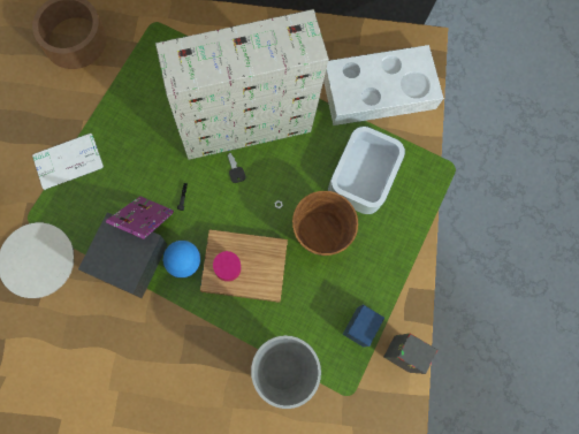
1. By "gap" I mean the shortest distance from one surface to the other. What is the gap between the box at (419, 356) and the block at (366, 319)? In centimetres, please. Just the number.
3
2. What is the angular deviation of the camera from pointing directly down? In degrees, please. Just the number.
13
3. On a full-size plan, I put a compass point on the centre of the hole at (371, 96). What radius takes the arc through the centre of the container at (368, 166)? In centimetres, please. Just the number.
10
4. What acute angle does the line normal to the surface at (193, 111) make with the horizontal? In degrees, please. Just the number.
0
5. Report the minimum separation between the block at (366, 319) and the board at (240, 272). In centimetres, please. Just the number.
9
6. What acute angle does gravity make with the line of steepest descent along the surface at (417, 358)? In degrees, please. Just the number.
89
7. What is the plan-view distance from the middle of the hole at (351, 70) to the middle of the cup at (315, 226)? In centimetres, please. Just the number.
22
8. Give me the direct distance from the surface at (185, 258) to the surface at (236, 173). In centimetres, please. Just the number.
14
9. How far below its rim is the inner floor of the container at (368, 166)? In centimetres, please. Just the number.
3
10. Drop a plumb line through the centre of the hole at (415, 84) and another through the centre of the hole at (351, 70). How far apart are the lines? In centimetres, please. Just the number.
9
